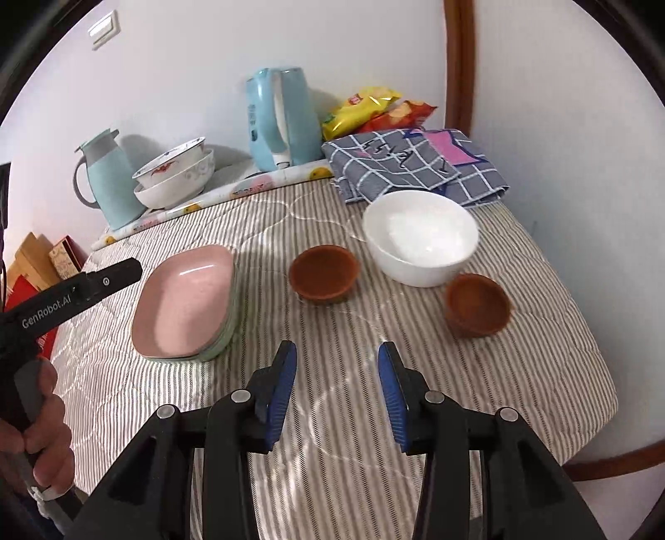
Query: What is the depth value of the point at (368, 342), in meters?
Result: approx. 0.234 m
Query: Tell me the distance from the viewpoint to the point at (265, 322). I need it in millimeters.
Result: approx. 259 mm
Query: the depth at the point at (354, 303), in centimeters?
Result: approx. 26.3 cm
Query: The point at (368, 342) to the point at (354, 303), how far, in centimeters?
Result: approx. 4.6 cm
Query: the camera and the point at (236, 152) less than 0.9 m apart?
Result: yep
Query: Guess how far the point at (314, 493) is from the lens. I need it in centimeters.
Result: approx. 15.5 cm
